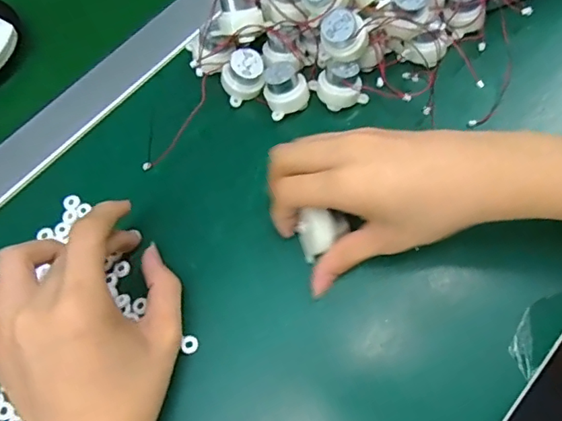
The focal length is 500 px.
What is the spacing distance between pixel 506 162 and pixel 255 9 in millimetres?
204

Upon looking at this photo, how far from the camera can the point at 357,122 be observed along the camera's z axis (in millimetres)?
372

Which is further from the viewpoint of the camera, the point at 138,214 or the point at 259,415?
the point at 138,214

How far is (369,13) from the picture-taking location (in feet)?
1.170

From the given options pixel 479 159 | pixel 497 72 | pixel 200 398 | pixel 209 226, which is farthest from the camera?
pixel 497 72

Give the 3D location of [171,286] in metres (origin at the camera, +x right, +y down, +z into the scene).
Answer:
(-0.067, 0.048, 0.323)

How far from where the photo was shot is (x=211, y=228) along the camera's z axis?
354 mm

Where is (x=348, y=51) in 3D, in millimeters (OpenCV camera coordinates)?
(47, -111, 349)

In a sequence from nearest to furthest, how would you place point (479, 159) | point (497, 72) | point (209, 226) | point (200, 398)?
point (479, 159) → point (200, 398) → point (209, 226) → point (497, 72)

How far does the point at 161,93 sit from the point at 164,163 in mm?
55

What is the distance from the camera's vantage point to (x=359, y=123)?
37.2 cm

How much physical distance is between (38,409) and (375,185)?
0.211 meters

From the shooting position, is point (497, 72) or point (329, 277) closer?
point (329, 277)

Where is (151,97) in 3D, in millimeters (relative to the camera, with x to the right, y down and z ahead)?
(-95, -84, 388)

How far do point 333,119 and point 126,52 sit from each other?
173 millimetres

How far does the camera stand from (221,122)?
0.382 meters

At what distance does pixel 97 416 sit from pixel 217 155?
0.612ft

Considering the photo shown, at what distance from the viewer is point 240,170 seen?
36.6 cm

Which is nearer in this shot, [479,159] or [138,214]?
[479,159]

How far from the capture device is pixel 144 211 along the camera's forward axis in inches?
14.22

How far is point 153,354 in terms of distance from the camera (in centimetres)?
29.2

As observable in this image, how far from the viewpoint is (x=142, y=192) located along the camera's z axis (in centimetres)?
36.8

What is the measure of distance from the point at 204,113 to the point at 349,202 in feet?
0.505
